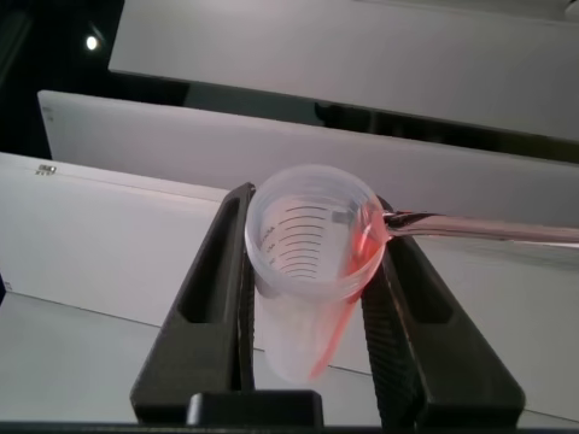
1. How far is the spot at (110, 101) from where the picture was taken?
Estimated at 106.4 centimetres.
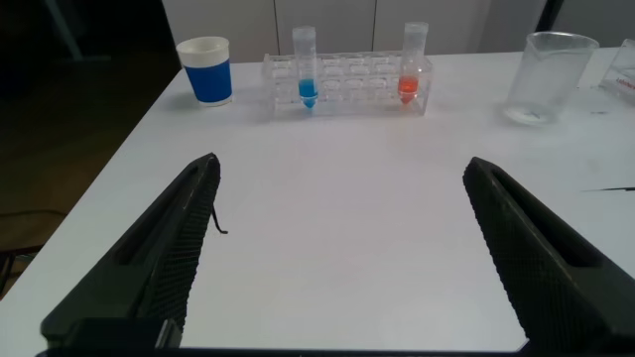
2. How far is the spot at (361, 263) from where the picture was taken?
Estimated at 28.8 centimetres.
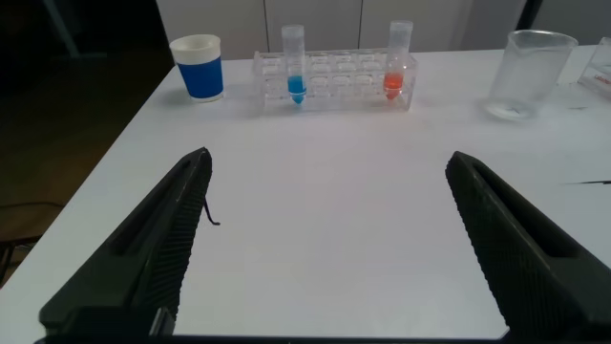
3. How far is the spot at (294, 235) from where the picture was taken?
Estimated at 30.5 centimetres.
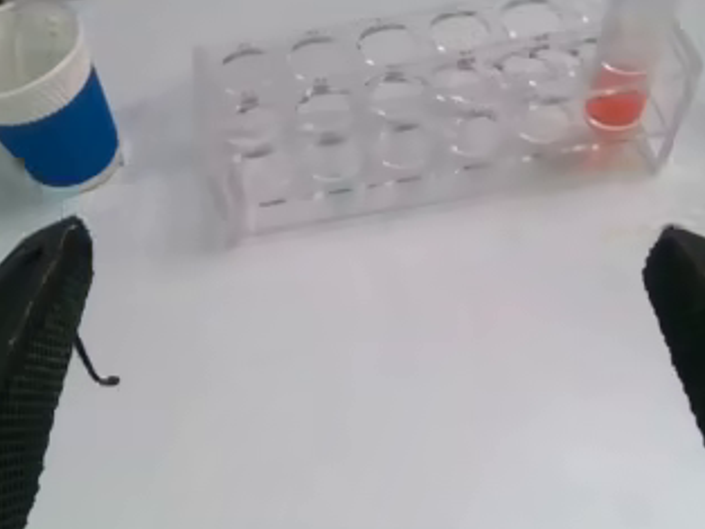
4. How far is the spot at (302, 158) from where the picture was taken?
Estimated at 35.6 centimetres.
